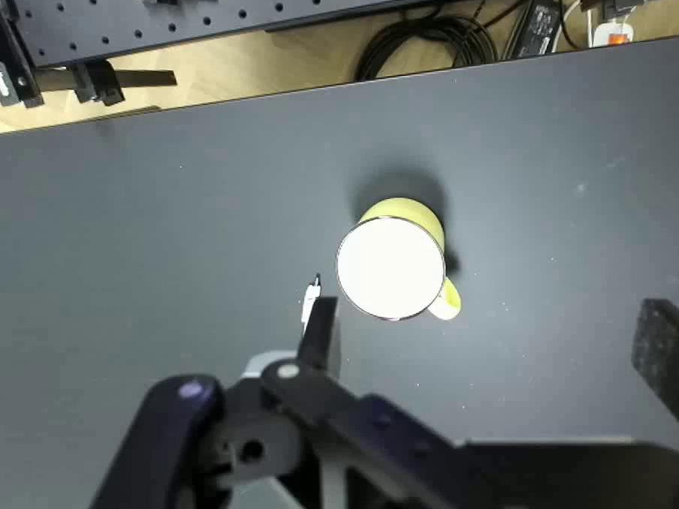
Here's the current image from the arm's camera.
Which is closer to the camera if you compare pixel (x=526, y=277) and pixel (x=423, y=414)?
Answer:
That would be pixel (x=526, y=277).
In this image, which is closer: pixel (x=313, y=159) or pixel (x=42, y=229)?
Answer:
That would be pixel (x=313, y=159).
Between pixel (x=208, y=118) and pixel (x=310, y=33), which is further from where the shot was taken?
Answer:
Pixel (x=310, y=33) is deeper.
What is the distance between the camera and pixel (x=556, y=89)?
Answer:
Somewhere near 0.468 m.
